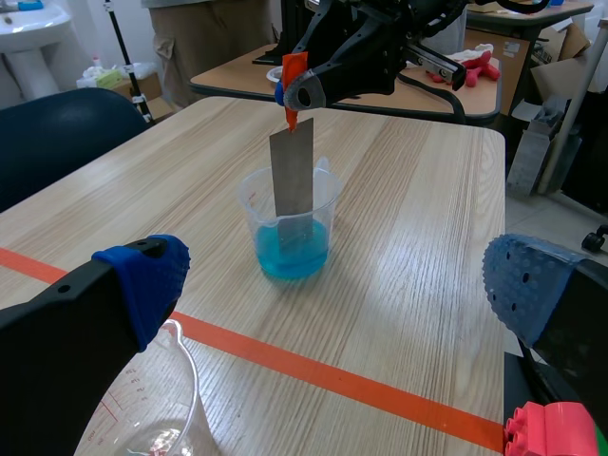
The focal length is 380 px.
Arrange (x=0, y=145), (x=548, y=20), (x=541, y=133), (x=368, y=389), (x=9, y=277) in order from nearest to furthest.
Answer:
(x=368, y=389) → (x=9, y=277) → (x=0, y=145) → (x=548, y=20) → (x=541, y=133)

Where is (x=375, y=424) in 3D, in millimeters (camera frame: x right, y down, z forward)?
(48, 132, 258)

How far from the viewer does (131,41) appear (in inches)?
80.31

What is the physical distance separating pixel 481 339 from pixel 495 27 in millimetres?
1666

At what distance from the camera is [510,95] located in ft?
5.323

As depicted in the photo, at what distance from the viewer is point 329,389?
279mm

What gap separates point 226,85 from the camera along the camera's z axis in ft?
2.755

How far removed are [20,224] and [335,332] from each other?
41.6cm

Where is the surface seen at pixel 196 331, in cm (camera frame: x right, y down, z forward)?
(-9.7, 8.4, 32.6)

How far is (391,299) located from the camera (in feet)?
1.136

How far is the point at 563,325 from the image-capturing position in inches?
3.10

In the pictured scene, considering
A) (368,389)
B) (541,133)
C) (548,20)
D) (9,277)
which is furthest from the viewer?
(541,133)

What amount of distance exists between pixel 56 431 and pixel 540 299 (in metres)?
0.103

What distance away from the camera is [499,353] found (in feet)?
0.978

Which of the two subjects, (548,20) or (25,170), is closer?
(25,170)

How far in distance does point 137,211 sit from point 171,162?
0.423 feet

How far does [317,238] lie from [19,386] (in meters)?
0.291

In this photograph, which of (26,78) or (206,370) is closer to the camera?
(206,370)

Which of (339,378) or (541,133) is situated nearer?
(339,378)

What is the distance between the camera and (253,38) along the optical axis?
3.866 feet

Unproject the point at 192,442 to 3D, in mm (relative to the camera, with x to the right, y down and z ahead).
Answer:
(-61, 110, 197)

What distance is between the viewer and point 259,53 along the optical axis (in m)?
1.070

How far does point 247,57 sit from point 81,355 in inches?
43.16
